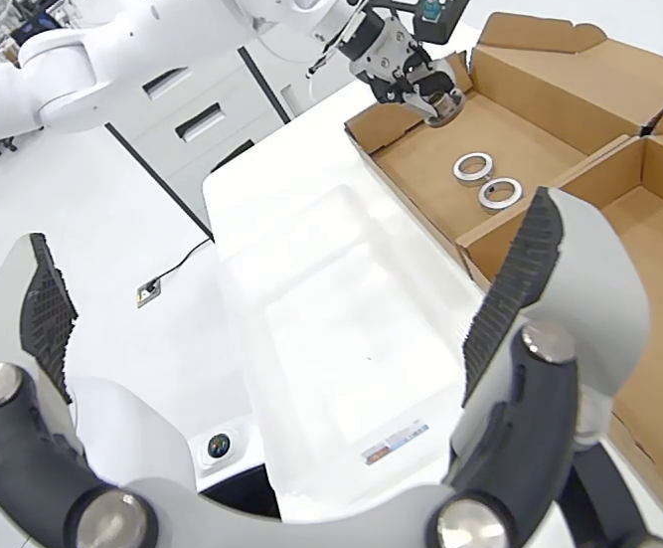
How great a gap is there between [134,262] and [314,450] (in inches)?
81.84

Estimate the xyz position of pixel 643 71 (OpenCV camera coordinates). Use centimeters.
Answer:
(46.6, -29.9, 69.1)

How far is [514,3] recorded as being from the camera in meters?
2.15

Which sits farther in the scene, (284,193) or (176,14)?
(284,193)

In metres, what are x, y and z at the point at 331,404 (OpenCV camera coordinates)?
(-0.006, 0.140, 0.533)

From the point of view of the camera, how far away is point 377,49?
502mm

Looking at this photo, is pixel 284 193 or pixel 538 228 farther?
pixel 284 193

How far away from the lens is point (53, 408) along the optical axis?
0.08m

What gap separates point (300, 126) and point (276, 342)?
468 millimetres

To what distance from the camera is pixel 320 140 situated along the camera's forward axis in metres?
0.84

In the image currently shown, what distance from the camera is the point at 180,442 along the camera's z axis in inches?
24.35

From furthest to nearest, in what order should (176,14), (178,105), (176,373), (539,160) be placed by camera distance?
1. (176,373)
2. (178,105)
3. (539,160)
4. (176,14)

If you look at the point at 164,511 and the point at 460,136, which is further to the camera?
the point at 460,136

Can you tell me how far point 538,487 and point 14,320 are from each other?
0.306 ft

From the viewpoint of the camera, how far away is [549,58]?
69.8 cm

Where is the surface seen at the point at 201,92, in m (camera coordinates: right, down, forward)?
(-0.294, -0.387, 0.982)

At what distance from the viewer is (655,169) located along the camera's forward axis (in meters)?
0.49

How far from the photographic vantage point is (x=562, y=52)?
76.1 cm

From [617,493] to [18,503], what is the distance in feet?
0.29

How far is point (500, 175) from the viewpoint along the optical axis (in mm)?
609

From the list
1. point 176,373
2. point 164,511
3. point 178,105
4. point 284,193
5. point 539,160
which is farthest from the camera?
point 176,373

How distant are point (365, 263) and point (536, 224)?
0.53 m

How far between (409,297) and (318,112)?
0.49 m
